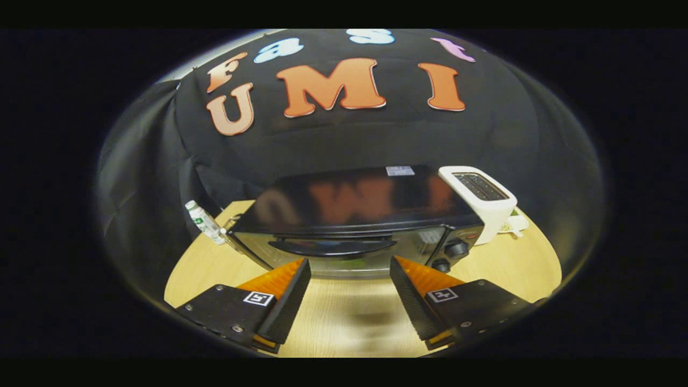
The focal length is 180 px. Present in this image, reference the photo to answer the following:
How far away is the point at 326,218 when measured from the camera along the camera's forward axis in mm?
201

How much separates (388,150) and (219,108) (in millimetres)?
865

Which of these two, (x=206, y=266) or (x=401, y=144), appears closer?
(x=206, y=266)

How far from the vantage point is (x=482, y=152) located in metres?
0.609

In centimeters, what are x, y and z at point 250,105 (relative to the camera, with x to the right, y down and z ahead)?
(-43.3, -48.5, 57.8)

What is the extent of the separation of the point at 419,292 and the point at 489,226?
0.315 meters

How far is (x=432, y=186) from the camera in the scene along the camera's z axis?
23.9 centimetres

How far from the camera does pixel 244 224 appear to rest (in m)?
0.210

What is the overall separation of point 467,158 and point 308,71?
78.7 cm

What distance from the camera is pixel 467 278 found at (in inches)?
10.28

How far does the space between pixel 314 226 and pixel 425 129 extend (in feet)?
2.131

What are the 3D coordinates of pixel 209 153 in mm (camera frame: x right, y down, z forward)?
(-794, -306, 736)

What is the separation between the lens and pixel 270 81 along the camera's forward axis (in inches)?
20.14

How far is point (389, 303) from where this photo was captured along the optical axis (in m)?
0.257

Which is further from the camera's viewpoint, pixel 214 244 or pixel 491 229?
pixel 214 244

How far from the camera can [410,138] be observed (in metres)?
0.637

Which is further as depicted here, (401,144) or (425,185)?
(401,144)
